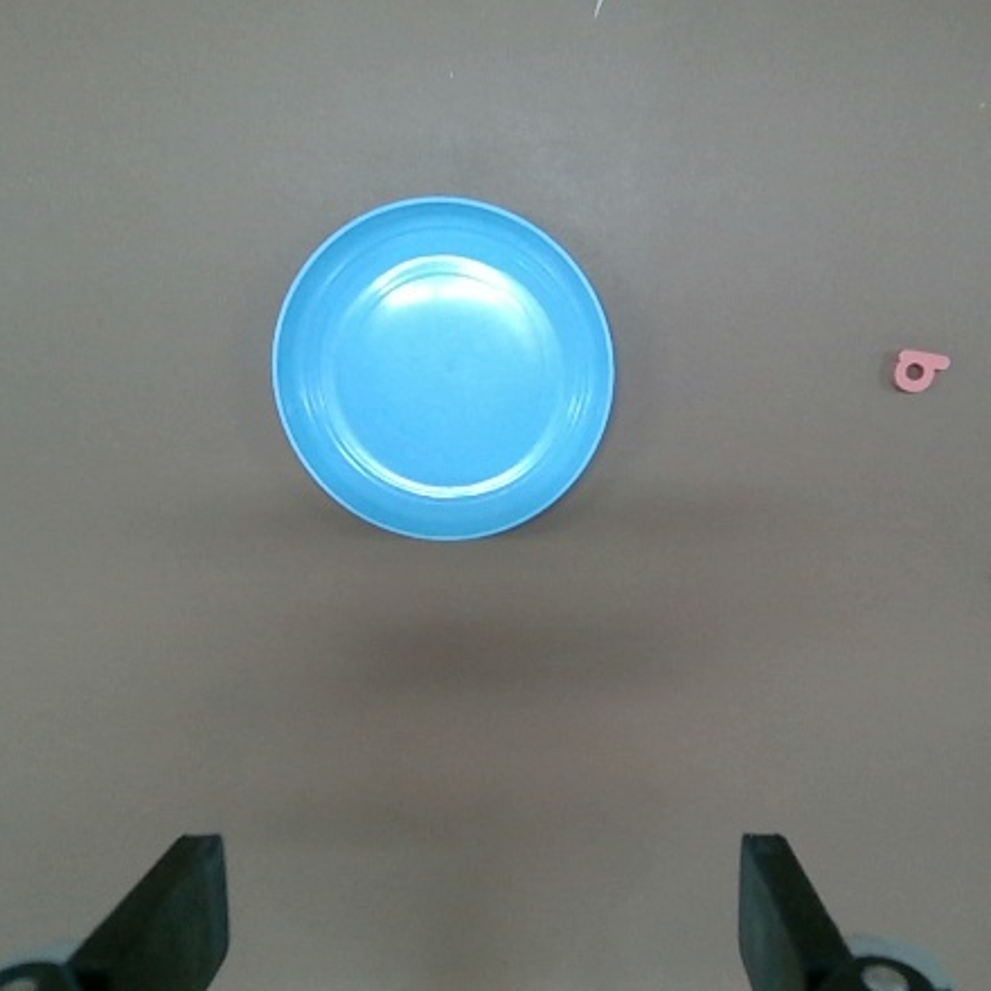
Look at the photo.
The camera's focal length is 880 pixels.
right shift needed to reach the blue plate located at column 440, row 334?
no
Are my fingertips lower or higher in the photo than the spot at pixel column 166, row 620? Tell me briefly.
The fingertips are lower in the photo.
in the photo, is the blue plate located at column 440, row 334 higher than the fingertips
Yes.
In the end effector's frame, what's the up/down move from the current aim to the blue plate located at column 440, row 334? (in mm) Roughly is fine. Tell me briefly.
Looks like 143 mm up.
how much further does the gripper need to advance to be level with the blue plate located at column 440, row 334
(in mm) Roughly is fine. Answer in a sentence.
The blue plate located at column 440, row 334 is 367 mm ahead.
